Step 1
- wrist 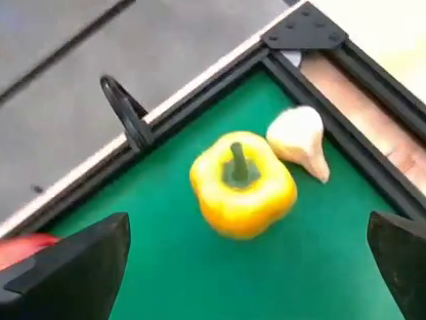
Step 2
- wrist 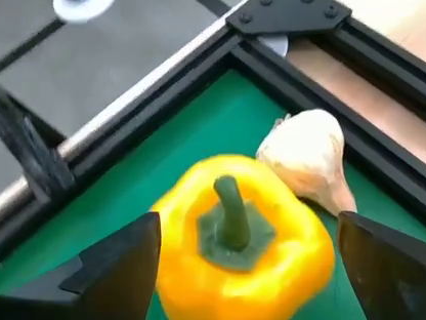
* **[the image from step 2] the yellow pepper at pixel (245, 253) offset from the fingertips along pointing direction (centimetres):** 0.6
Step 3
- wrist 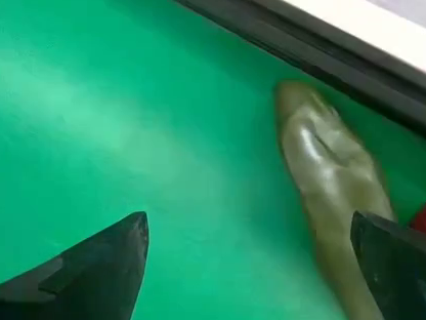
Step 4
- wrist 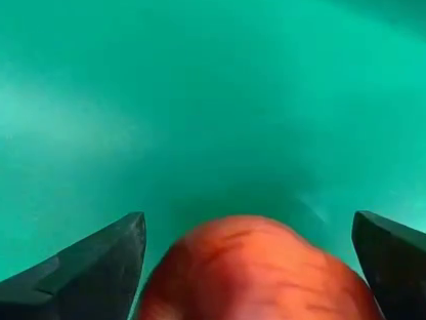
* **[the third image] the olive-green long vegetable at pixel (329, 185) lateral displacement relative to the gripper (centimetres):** 3.5 to the right
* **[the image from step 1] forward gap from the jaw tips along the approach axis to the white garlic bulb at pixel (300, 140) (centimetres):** 16.7
